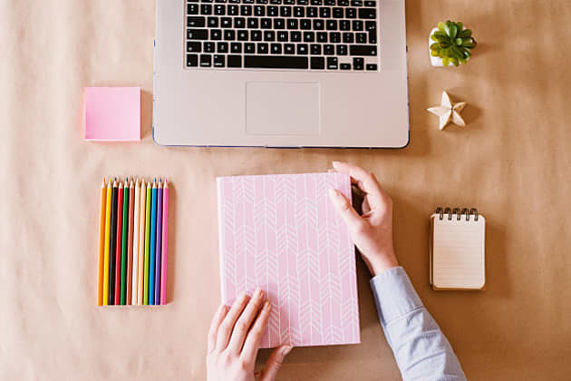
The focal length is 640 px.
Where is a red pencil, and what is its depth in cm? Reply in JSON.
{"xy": [130, 242], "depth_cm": 88.6}
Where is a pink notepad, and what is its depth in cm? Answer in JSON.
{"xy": [290, 255], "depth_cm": 87.0}
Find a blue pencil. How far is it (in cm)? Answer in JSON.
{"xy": [152, 244], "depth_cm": 88.7}
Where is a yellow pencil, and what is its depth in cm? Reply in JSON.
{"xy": [105, 249], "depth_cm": 88.5}
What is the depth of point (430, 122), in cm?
93.5
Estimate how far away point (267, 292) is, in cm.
86.2
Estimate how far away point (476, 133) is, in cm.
93.7
